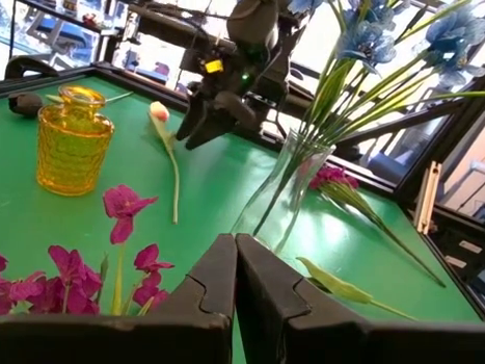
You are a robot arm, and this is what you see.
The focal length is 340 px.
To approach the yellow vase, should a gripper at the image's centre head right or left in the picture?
Left.
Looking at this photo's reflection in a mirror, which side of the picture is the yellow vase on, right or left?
Right.
